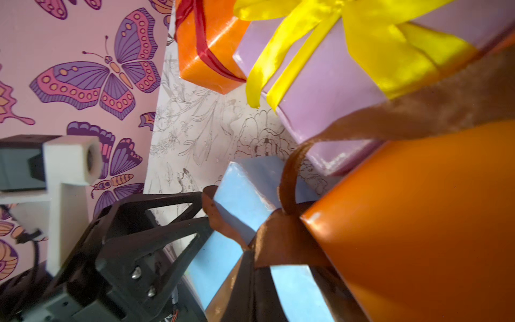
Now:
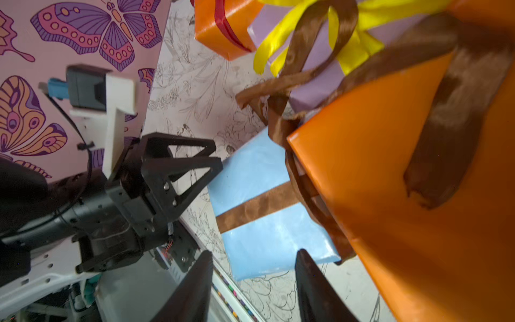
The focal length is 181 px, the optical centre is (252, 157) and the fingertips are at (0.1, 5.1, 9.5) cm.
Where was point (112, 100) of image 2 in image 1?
[55, 174]
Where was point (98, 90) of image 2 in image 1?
[33, 166]
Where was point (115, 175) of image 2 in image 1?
[63, 272]
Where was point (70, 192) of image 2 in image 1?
[7, 304]
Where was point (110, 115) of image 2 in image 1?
[53, 193]
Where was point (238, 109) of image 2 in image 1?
[239, 149]
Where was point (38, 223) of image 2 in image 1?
out of view
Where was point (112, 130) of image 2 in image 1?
[57, 212]
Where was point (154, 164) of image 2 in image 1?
[115, 248]
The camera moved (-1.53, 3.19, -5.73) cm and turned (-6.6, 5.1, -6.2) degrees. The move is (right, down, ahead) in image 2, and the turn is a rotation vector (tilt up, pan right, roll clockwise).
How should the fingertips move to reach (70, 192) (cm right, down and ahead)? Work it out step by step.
Same point in image 1: (7, 304)
Lens distortion: small, but non-square pixels can throw off triangulation
Estimated depth ≈ 17.2 cm
Right of the camera ≈ -17.3 cm
Down from the camera ≈ 3.1 cm
Offset = (right, down, depth) − fingertips = (-17.3, 3.1, 17.2) − (0.1, 5.1, 9.5) = (-17.4, -2.0, 7.7) cm
Would closing now pinch that exact spot? no
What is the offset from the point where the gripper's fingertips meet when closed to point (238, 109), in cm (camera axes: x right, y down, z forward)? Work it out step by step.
Same point in image 1: (239, 149)
Lens distortion: small, but non-square pixels can throw off triangulation
Estimated depth ≈ 31.5 cm
Right of the camera ≈ -2.4 cm
Down from the camera ≈ -7.8 cm
Offset = (right, down, depth) − fingertips = (-2.4, -7.8, 31.5) − (0.1, 5.1, 9.5) = (-2.5, -12.9, 22.0) cm
Would closing now pinch that exact spot? no
